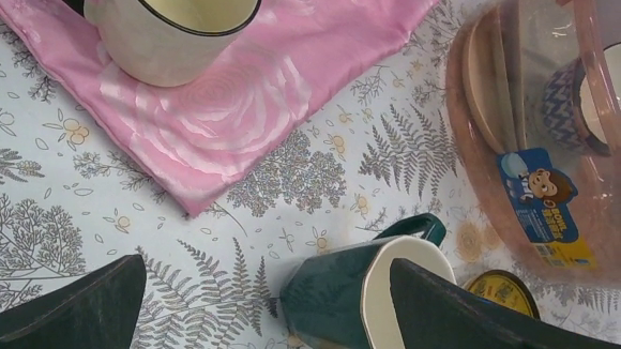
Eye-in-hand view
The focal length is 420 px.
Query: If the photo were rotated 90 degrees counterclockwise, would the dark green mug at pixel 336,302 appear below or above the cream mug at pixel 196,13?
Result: Above
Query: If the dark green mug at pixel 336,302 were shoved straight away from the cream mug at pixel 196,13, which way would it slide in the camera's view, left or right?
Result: Right
